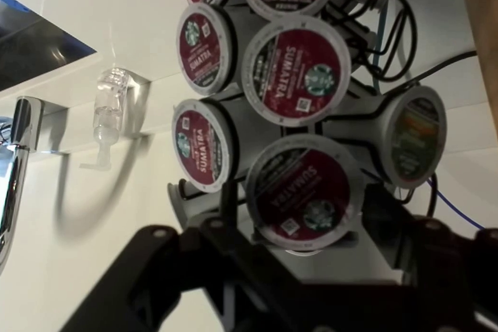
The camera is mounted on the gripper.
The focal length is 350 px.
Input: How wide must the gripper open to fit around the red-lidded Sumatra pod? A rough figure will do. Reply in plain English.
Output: 5 centimeters
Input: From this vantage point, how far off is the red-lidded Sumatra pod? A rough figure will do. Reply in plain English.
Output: Estimated at 15 centimeters.
